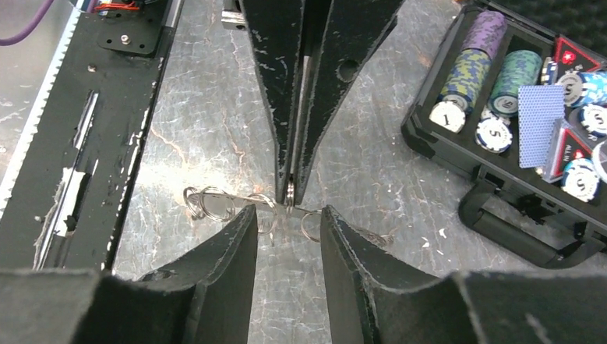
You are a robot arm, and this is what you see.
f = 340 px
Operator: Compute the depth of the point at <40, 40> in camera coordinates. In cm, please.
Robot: 39.8
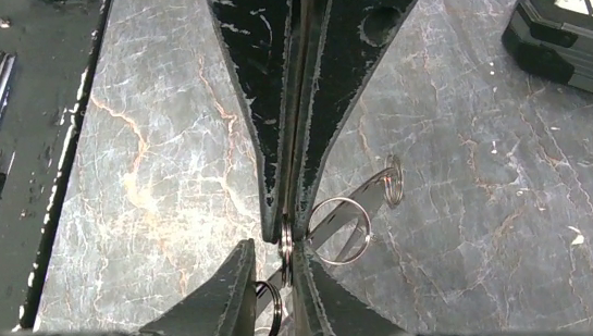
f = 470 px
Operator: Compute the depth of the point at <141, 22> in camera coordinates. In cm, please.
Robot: 37.2
